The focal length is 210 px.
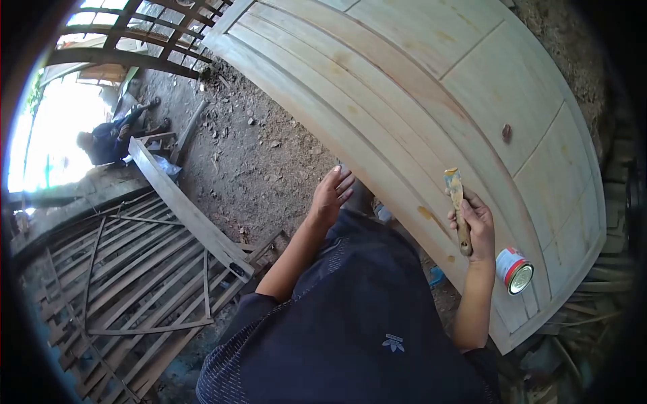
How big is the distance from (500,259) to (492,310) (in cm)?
21.6

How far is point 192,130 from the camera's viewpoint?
1.579 m

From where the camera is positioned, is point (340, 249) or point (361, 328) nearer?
point (361, 328)

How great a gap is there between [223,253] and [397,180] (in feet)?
3.688

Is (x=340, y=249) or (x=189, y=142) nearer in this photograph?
(x=340, y=249)

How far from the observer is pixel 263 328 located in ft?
0.699

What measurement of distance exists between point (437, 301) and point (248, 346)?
1.644 meters

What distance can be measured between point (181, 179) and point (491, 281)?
243.4 centimetres

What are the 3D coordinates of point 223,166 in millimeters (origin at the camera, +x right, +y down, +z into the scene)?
(-881, -360, 1592)

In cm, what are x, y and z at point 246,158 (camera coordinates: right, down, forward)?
(-62.8, -38.8, 150.7)

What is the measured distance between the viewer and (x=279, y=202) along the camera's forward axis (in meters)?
1.536

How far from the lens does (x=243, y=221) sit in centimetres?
165.4

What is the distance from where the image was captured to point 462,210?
306 mm

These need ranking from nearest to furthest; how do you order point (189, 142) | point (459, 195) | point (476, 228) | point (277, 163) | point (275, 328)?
point (275, 328), point (476, 228), point (459, 195), point (277, 163), point (189, 142)

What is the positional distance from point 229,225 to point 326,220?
1.548 m

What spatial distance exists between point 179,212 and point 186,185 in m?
0.863

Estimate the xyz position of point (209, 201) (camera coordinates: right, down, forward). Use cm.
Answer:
(-109.8, -6.2, 172.5)

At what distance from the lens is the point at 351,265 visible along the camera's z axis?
0.333 meters

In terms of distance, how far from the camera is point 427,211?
0.485m

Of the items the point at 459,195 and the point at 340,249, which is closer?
the point at 459,195

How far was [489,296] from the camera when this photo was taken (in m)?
0.280

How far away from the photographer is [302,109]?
19.33 inches

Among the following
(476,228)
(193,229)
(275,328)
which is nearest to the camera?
(275,328)
